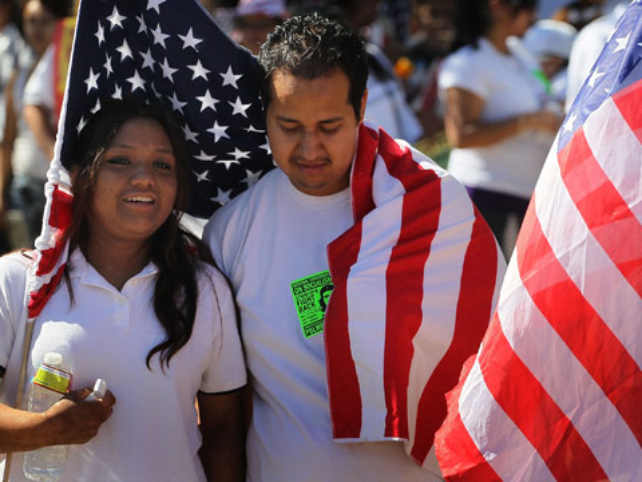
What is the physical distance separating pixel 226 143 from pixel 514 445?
135 centimetres

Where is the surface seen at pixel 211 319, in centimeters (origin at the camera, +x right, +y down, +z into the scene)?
(-31, 22, 337)

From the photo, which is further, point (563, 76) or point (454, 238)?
point (563, 76)

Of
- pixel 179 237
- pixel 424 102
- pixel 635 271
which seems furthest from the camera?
pixel 424 102

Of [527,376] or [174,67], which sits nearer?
[527,376]

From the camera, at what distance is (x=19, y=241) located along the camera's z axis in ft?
26.0

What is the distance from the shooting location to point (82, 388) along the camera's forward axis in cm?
315

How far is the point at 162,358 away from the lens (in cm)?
324

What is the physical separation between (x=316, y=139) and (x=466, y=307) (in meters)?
0.64

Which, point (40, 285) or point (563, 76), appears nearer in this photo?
point (40, 285)

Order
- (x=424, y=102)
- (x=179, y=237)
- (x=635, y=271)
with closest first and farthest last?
(x=635, y=271)
(x=179, y=237)
(x=424, y=102)

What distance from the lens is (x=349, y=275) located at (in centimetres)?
330

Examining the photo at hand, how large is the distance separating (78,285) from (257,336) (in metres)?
0.52

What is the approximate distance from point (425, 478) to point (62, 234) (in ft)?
4.08

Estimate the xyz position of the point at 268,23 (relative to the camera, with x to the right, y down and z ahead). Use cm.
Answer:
(-27, -111, 602)

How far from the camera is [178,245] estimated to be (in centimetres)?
348

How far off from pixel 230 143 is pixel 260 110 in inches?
5.6

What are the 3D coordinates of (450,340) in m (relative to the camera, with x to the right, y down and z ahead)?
(0.36, 0.28, 3.33)

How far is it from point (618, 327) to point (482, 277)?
21.1 inches

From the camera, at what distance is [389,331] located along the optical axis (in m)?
3.26

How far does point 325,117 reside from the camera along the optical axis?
11.1 ft

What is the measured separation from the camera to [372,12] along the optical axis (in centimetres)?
865

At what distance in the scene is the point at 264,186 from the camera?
3605mm
